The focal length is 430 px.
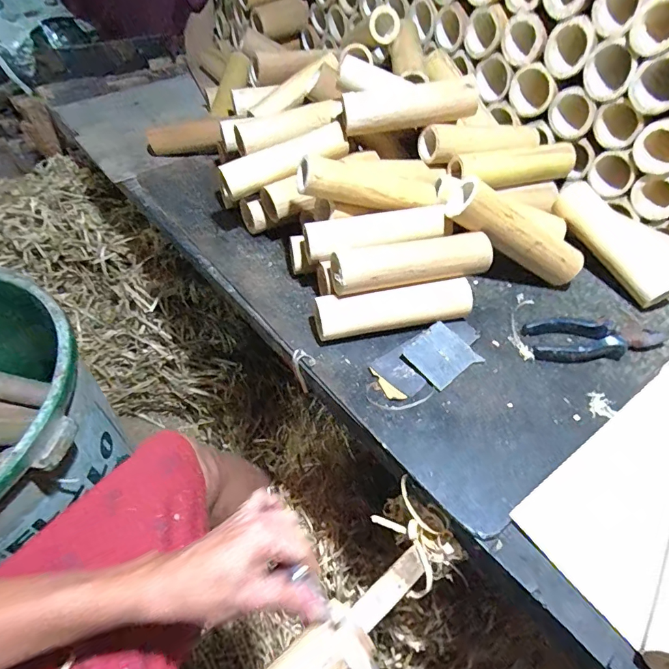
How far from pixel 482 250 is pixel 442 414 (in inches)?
7.55

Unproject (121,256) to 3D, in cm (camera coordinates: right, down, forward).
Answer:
(-45.7, -16.8, 93.1)

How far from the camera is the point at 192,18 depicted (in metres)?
1.067

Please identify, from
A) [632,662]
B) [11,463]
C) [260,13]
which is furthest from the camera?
[260,13]

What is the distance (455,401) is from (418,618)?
1.062 ft

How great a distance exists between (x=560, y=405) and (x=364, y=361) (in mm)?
208

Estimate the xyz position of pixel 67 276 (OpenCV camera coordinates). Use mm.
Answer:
(-602, -130, 978)

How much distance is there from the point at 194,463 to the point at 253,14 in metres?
0.939

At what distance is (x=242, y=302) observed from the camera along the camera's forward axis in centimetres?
55.1

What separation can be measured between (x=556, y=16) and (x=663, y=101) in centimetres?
17.7

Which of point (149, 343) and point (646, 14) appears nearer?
point (646, 14)

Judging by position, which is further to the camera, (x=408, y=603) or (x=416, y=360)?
(x=408, y=603)

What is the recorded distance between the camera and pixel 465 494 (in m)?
0.382

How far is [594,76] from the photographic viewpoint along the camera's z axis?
1.860 ft

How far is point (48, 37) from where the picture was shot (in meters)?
1.807

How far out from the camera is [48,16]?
1750mm

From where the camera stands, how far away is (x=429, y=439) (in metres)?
0.419

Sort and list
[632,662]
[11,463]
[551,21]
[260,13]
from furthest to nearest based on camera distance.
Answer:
[260,13] → [551,21] → [11,463] → [632,662]

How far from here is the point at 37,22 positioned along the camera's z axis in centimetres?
178.5

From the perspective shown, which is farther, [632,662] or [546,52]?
[546,52]

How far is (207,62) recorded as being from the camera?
3.813ft

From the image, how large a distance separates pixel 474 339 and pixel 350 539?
0.380 m

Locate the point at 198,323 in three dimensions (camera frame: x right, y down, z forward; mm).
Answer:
(-293, -23, 936)
